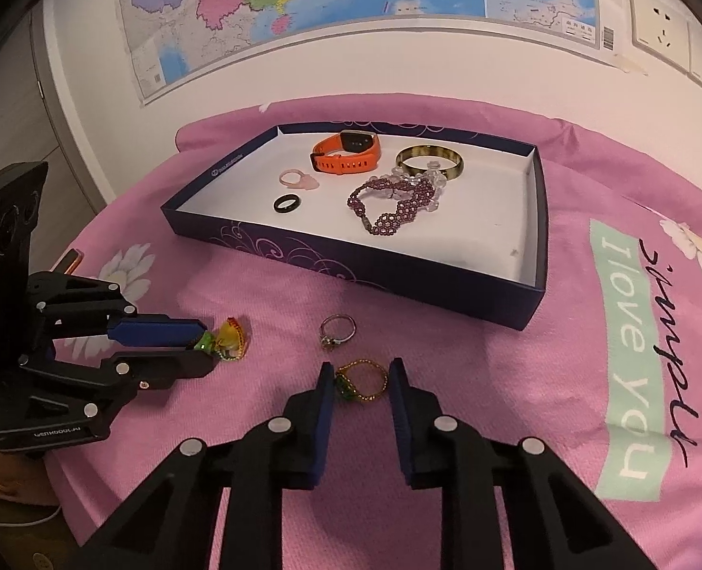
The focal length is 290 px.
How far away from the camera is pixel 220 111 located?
45.2 centimetres

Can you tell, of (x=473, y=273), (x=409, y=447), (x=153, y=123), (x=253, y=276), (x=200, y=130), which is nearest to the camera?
(x=409, y=447)

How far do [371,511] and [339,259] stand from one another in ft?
0.400

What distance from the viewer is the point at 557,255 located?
0.513ft

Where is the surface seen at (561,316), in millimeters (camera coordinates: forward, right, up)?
(127, 114, -16)

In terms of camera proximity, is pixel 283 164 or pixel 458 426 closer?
pixel 458 426

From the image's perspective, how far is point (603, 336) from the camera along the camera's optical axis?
0.372ft

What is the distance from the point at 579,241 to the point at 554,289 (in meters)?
0.060

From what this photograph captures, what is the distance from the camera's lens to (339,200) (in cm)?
22.4

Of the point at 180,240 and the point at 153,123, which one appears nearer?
the point at 180,240

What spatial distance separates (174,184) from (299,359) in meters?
0.359

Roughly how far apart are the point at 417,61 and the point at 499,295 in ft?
1.048

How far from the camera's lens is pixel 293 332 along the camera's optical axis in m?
0.150

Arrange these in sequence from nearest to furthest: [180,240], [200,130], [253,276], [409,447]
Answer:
[409,447]
[253,276]
[180,240]
[200,130]

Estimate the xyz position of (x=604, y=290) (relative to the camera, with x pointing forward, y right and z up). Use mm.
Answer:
(131, 159, -1)

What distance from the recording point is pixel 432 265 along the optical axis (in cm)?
12.6

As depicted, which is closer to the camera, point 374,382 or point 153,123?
point 374,382

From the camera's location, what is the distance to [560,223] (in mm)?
174

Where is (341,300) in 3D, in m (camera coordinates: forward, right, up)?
(0.159, -0.005, -0.008)

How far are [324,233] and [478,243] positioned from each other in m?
0.104

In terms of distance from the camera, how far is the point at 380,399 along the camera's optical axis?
119 millimetres

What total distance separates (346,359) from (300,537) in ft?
0.279

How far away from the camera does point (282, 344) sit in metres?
0.146
